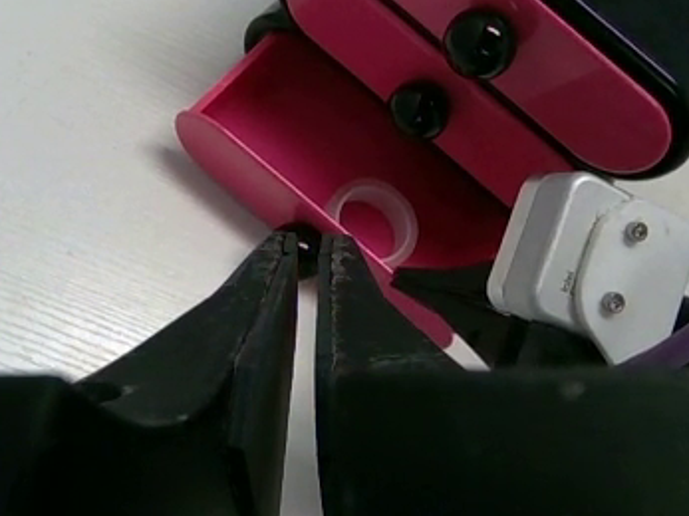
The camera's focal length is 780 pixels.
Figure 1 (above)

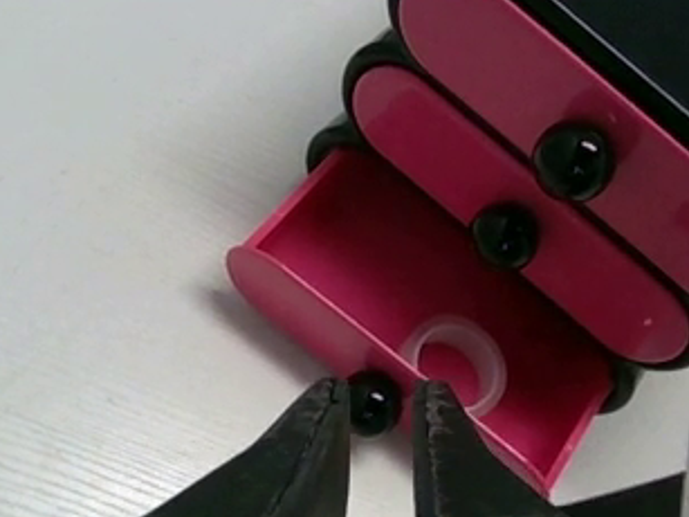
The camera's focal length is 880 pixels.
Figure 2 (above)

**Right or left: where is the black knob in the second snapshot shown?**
right

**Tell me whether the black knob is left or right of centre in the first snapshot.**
right

